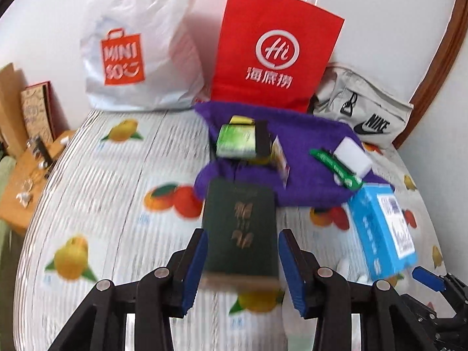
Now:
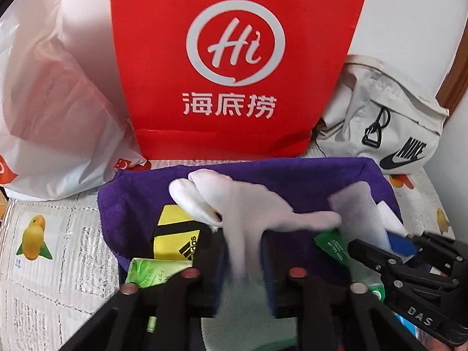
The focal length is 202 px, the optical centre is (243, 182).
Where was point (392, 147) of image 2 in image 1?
[361, 118]
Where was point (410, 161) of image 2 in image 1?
[377, 132]
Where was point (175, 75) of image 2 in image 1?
[247, 58]
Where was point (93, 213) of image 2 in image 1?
[179, 121]
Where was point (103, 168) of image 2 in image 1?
[192, 97]
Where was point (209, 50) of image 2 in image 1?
[265, 50]
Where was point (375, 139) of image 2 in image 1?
[349, 111]
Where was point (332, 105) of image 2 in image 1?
[322, 89]
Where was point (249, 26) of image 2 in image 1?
[284, 42]
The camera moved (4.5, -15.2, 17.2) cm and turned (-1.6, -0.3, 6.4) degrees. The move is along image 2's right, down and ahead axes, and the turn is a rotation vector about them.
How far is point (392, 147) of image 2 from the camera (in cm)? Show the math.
Match in image 1: (361, 118)
Lens distortion: too large to triangulate
Depth: about 25.2 cm
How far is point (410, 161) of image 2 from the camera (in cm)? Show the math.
Match in image 1: (377, 132)
Lens distortion: too large to triangulate
Depth: about 28.2 cm
